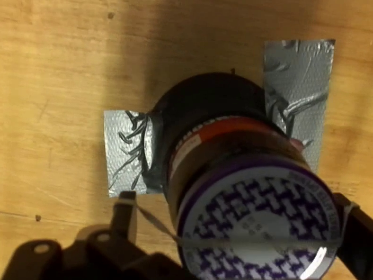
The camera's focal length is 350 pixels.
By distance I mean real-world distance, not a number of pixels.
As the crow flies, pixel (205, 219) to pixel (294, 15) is 17.1 cm.
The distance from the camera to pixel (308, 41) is 25.4 cm.
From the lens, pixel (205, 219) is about 14.3 cm away.
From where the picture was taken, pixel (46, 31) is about 24.1 cm away.
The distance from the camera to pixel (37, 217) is 28.4 cm.
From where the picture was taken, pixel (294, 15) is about 24.8 cm away.
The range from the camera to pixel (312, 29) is 25.2 cm.
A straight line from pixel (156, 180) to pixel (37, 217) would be 10.8 cm long.
